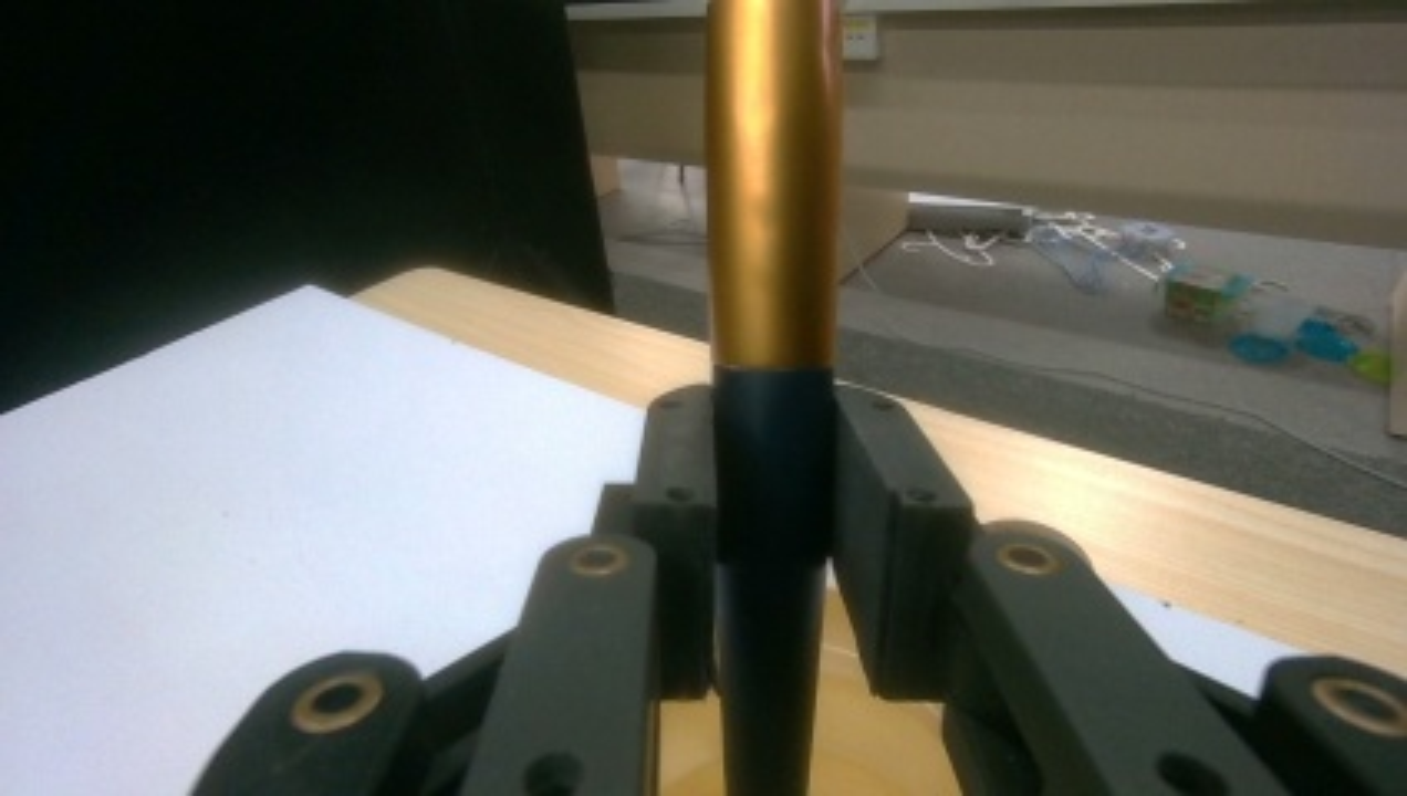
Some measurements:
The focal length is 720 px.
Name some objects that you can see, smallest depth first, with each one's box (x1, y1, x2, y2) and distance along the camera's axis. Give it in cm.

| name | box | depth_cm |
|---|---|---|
| white paper sheet | [0, 289, 1288, 796] | 34.9 |
| blue plastic object | [1297, 318, 1357, 362] | 161.8 |
| blue plastic object | [1228, 335, 1291, 365] | 165.8 |
| green box | [1161, 265, 1251, 325] | 173.5 |

